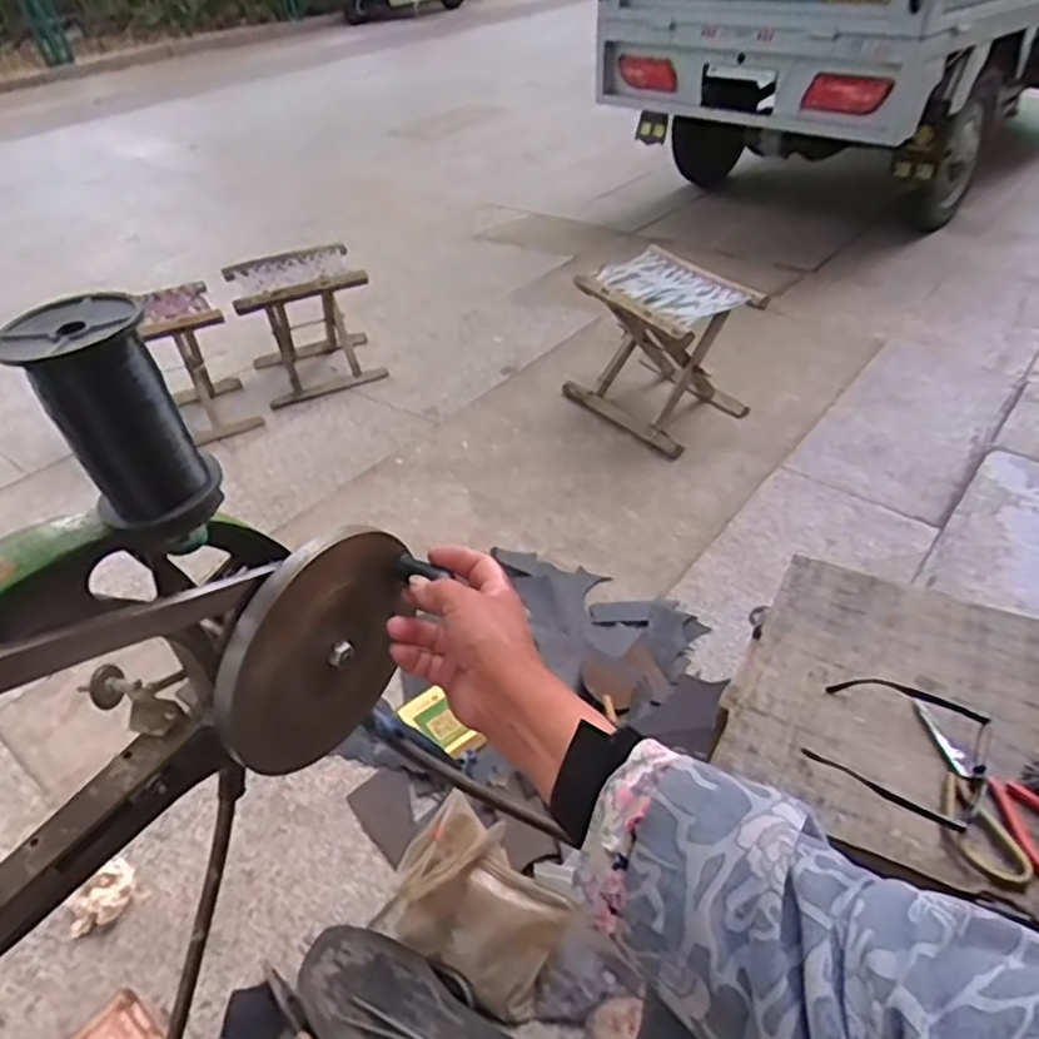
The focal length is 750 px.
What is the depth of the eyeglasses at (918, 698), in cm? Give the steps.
Endpoints: (801, 748), (973, 819)
Actual span ≈ 17.3 cm
Apparent span = √((973 - 801)² + (819 - 748)²) = 186 px
Depth = focal length × actual span / apparent span = 750 × 17.3 / 186 = 69.8 cm
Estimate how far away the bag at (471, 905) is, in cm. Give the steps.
Endpoints: (406, 848), (551, 954)
Actual span ≈ 18.6 cm
Apparent span = √((551 - 406)² + (954 - 848)²) = 180 px
Depth = focal length × actual span / apparent span = 750 × 18.6 / 180 = 77.5 cm
